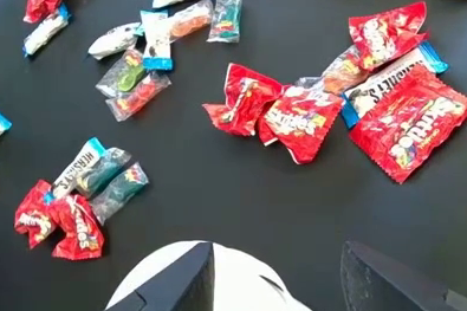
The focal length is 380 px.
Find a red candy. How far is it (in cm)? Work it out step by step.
Position in the image: (412, 121)
Edges: (373, 159), (447, 85)
Size in pixels = √((447 - 373)² + (159 - 85)²) = 105 px
Real size ≈ 8.1 cm
Depth = focal length × real size / size in pixels = 380 × 8.1 / 105 = 29.3 cm
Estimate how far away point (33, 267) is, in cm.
43.9
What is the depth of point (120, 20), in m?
0.508
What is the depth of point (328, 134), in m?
0.352
